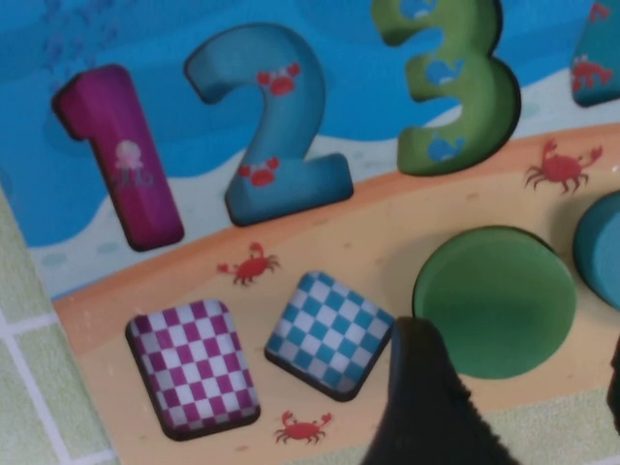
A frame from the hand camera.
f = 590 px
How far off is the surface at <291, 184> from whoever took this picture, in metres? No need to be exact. 0.13
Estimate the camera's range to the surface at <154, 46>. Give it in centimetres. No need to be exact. 12
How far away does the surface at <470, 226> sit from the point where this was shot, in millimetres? 125
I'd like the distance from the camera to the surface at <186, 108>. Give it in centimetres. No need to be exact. 12
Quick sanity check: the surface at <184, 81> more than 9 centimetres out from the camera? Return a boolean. true
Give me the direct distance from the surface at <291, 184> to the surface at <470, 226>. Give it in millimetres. 39
